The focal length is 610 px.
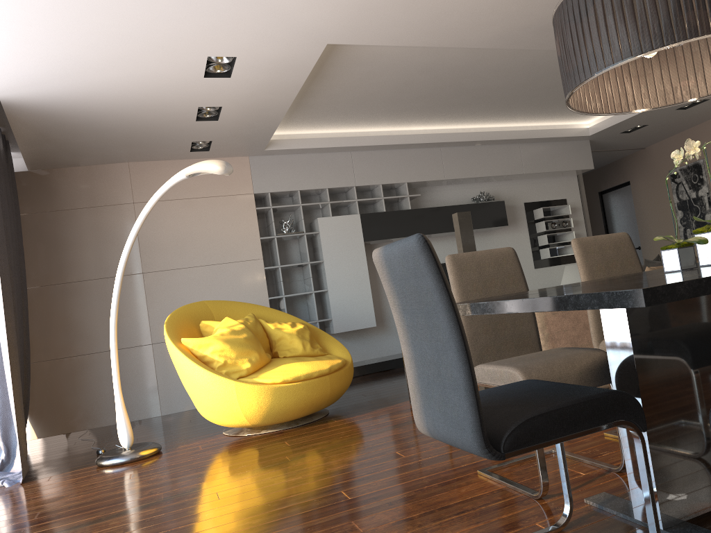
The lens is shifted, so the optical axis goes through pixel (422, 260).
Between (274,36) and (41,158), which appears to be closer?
(274,36)

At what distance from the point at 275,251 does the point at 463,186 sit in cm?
265

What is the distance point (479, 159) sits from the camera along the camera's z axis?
299 inches

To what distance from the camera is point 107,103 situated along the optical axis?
4412mm

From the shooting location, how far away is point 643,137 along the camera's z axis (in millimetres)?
8758

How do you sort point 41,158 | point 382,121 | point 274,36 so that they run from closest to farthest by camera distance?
point 274,36, point 41,158, point 382,121

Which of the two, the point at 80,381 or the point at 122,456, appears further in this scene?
the point at 80,381

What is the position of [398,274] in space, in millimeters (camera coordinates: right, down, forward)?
(-63, 37, 1624)

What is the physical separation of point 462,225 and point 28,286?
438 centimetres

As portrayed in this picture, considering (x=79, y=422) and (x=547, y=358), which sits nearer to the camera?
(x=547, y=358)

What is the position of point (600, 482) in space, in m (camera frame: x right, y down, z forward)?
(0.67, 0.85, 2.32)

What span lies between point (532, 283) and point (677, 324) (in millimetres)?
6292

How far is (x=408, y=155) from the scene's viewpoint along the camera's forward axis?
7.22 meters

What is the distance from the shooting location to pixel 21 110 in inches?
170

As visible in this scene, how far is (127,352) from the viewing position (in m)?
5.86

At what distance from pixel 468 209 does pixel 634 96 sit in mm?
5197

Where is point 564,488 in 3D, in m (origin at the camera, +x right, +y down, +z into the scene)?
(0.46, 0.74, 1.98)

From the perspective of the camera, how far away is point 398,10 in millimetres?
3662

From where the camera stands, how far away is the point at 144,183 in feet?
19.8

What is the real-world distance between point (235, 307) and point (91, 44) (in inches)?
91.9

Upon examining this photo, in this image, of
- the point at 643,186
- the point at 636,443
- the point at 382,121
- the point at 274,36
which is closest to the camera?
the point at 636,443

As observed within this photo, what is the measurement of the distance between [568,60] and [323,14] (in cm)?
199

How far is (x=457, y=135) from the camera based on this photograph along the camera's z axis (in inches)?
286
